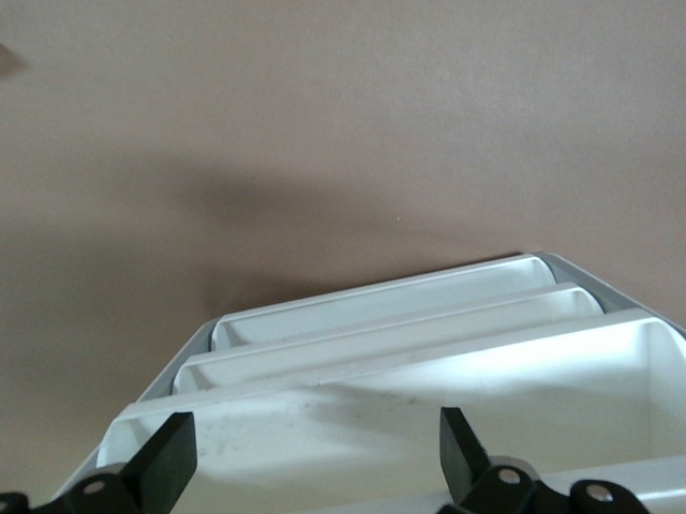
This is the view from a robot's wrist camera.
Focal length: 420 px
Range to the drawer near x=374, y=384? Approximately 185 millimeters
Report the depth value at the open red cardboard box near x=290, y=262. Not in the image
